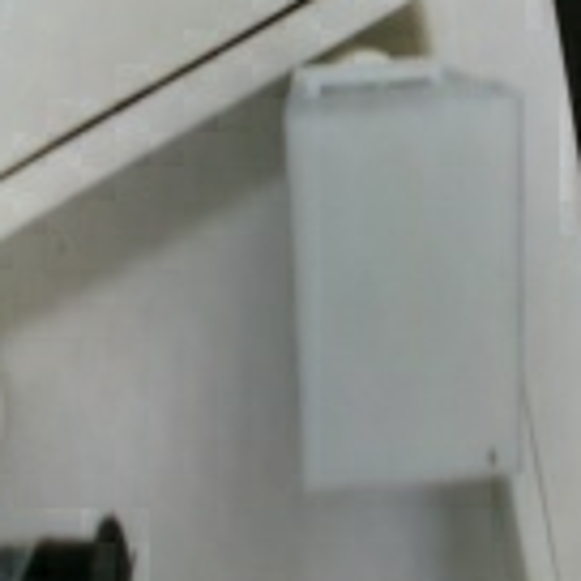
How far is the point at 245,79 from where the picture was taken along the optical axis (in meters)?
0.146

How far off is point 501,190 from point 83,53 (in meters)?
0.096

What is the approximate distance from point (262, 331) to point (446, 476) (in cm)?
9.5

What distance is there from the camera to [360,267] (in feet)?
0.287

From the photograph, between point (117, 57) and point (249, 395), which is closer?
point (117, 57)

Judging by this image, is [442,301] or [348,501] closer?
[442,301]

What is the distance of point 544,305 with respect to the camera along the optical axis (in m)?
0.150

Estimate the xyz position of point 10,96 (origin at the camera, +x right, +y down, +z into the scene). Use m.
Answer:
(-0.059, -0.023, 0.149)

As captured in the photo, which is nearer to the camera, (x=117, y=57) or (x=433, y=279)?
(x=433, y=279)

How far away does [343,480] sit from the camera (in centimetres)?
9.2

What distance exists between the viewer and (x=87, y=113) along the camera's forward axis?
14.9 centimetres

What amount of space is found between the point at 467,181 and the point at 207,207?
0.102 m

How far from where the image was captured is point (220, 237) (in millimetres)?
178

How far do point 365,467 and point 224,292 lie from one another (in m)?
0.094

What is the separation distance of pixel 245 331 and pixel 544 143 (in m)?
0.081

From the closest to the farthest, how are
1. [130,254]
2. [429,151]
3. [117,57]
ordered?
[429,151] → [117,57] → [130,254]

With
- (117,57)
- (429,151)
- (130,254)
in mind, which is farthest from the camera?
(130,254)

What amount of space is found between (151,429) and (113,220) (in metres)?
0.033

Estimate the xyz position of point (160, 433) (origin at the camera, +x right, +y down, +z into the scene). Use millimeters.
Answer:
(-34, 21, 186)

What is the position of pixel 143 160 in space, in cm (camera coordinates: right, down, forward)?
(-3.7, -1.9, 17.6)

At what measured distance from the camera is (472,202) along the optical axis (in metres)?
0.086

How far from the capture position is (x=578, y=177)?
14.6 cm

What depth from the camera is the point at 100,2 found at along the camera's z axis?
145 mm
